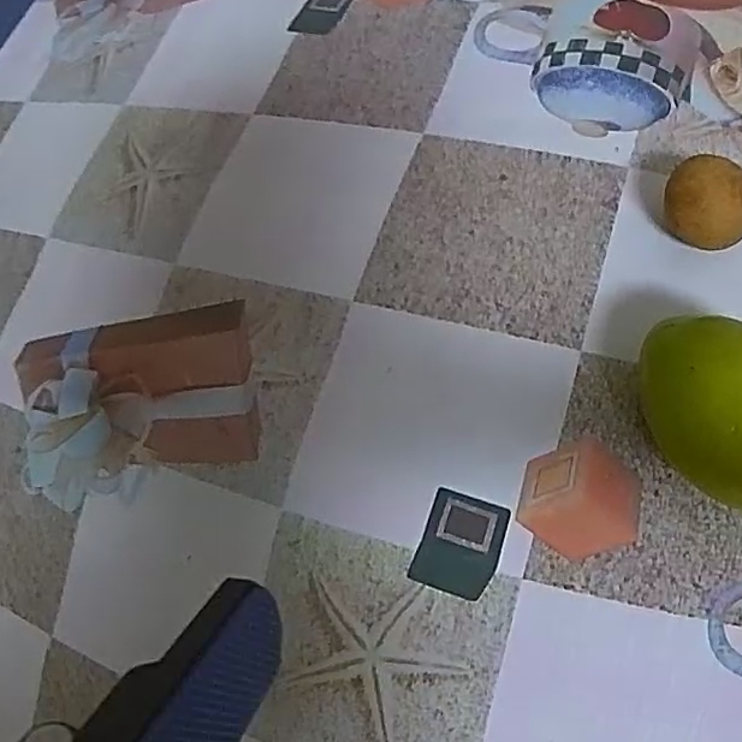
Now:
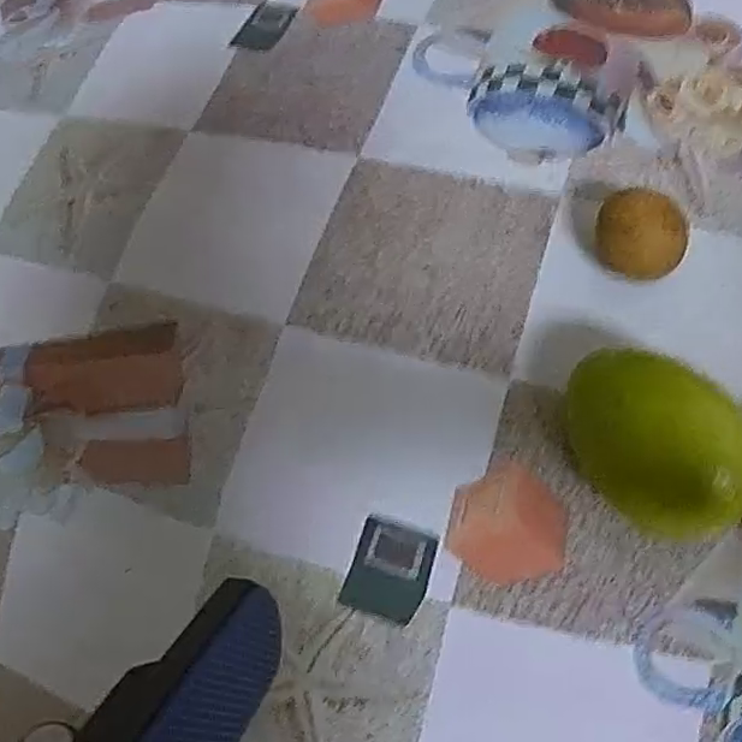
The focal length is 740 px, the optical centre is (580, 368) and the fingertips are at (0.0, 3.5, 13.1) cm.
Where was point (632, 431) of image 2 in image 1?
[704, 402]
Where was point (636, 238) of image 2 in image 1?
[704, 208]
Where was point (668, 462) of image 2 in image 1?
[740, 433]
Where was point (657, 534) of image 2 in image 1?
[730, 506]
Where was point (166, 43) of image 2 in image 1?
[224, 31]
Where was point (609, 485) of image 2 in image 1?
[681, 457]
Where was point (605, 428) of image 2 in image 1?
[677, 400]
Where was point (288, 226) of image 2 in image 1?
[352, 205]
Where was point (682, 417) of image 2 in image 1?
out of view
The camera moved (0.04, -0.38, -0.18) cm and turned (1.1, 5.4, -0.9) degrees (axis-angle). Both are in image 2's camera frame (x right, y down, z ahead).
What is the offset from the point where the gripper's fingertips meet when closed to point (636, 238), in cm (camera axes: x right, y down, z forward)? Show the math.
In image 1: (704, 208)
Lens distortion: too large to triangulate
Depth ≈ 19.4 cm
Right of the camera = (x − centre x) × depth / focal length = (636 − 580) × 19.4 / 740 = 1.5 cm
Down from the camera = (y − centre y) × depth / focal length = (238 − 368) × 19.4 / 740 = -3.4 cm
From the fingertips = (right, down, depth) − fingertips = (1.5, -3.4, 19.4) − (0.0, 3.5, 13.1) = (1.5, -6.9, 6.3) cm
Would the fingertips close on that exact spot? no
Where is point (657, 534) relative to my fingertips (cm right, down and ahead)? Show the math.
In image 1: (730, 506)
Lens distortion: small
Corrected for the turn = (730, 506) rotated by (-1.1, -5.4, 0.9) degrees = (657, 520)
Parallax in y = 520 − 534 = -14 px
Pixels from centre = 520 − 368 = 152 px
Depth = (focal length × move down − pixels from centre × move ahead) / parallax = (740 × (-0.38) − 152 × (-0.18)) / (-14) = (-281.2 − (-27.36)) / (-14) = -253.84 / (-14) = 18.1 cm
Right of the camera = (x − centre x) × depth / focal length = (657 − 580) × 18.1 / 740 = 1.9 cm
Down from the camera = (y − centre y) × depth / focal length = (534 − 368) × 18.1 / 740 = 4.1 cm
From the fingertips = (right, down, depth) − fingertips = (1.9, 4.1, 18.1) − (0.0, 3.5, 13.1) = (1.9, 0.6, 5.0) cm
Would the fingertips close on that exact spot? no
